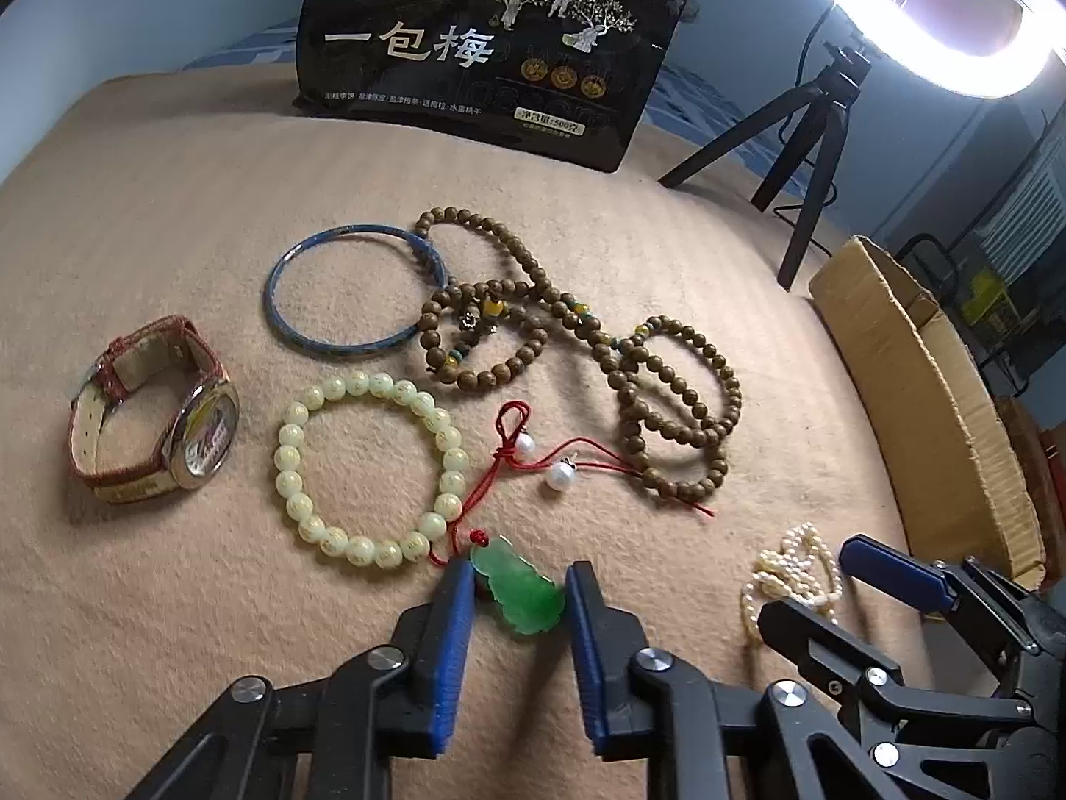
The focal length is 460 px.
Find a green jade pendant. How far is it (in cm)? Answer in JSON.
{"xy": [528, 596], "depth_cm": 11.8}
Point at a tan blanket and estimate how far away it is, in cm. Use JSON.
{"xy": [234, 171], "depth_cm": 17.3}
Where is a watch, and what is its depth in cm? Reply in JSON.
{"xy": [192, 447], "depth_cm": 9.9}
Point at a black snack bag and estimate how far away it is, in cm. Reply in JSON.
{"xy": [552, 75], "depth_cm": 21.0}
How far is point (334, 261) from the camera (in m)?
0.160
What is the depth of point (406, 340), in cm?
15.0
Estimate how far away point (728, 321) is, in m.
0.213
